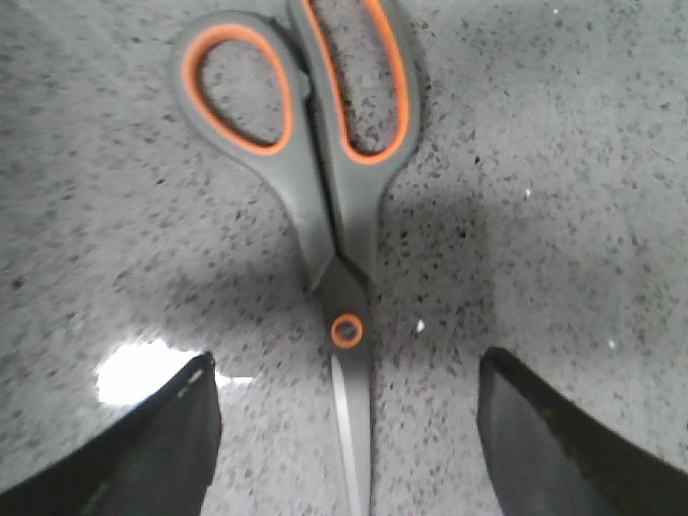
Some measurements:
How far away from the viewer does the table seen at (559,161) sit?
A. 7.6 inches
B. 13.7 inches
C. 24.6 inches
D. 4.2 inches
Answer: A.
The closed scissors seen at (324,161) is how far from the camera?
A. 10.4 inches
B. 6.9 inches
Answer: B.
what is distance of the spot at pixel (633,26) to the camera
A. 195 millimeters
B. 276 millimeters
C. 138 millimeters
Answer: A.
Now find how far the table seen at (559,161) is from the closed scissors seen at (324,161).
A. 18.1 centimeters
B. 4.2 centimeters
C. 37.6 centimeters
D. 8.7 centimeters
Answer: D.
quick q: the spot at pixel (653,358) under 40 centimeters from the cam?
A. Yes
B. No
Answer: A.
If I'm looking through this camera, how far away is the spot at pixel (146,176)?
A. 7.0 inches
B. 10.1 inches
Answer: A.
